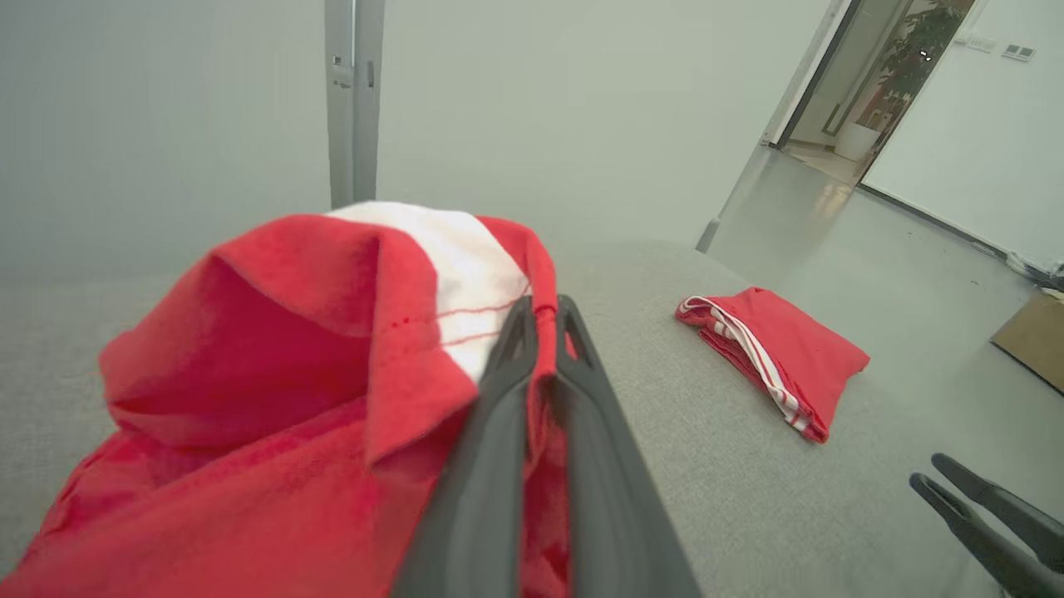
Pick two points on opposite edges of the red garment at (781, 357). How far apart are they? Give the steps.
Physical size ≈ 17.2 cm
Edges: (692, 296), (839, 397)
Size in pixels = √((839 - 692)² + (397 - 296)²) = 178 px
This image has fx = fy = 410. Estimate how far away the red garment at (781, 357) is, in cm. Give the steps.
Depth = focal length × physical size / size in pixels = 410 × 17.2 / 178 = 39.6 cm
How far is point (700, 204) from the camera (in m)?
1.134
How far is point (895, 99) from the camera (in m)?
3.309
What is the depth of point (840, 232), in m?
2.395
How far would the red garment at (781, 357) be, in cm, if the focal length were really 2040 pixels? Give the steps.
Depth = focal length × physical size / size in pixels = 2040 × 17.2 / 178 = 197.1 cm
